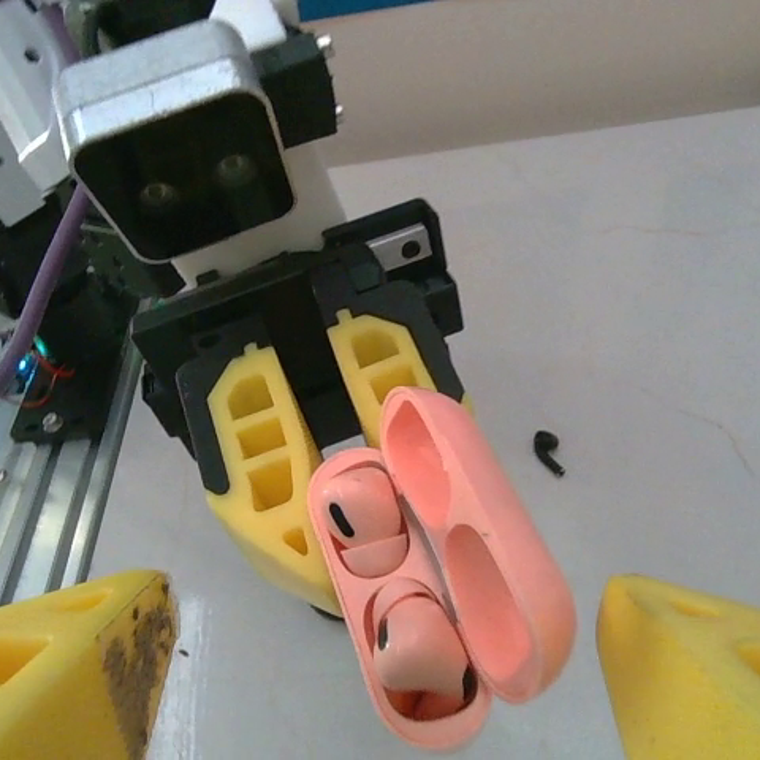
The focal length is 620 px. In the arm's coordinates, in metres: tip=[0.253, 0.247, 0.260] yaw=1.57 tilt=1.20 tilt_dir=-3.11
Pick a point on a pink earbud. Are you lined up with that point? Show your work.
Pink earbud: pixel (420, 656)
Spot straight below the gripper: (393, 640)
Error right in the image ≈ 0.004 m
Error up in the image ≈ -0.002 m
Image right, in the arm's axes = (cos(yaw), sin(yaw)) = (cos(1.57), sin(1.57)) = (0.001, 1.000)
Image up, in the arm's axes = (-sin(yaw), cos(yaw)) = (-1.000, 0.001)
Move = error right × image right + error up × image up = 0.004 × (0.001, 1.000) + (-0.002) × (-1.000, 0.001) = (0.002, 0.004) m
Goal = tip + move = (0.253, 0.247) + (0.002, 0.004) = (0.255, 0.251) m
Distance to move = √(0.002² + 0.004²) = 0.004 m
Lined up (within 0.02 m)? 0.004 < 0.02, so yes
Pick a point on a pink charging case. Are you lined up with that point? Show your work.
Pink charging case: pixel (480, 558)
Spot straight below the gripper: (393, 640)
Error right in the image ≈ 0.015 m
Error up in the image ≈ 0.013 m
Image right, in the arm's axes = (cos(yaw), sin(yaw)) = (cos(1.57), sin(1.57)) = (0.001, 1.000)
Image up, in the arm's axes = (-sin(yaw), cos(yaw)) = (-1.000, 0.001)
Move = error right × image right + error up × image up = 0.015 × (0.001, 1.000) + 0.013 × (-1.000, 0.001) = (-0.013, 0.015) m
Goal = tip + move = (0.253, 0.247) + (-0.013, 0.015) = (0.240, 0.262) m
Distance to move = √((-0.013)² + 0.015²) = 0.01985 m
Lined up (within 0.02 m)? 0.01985 < 0.02, so yes
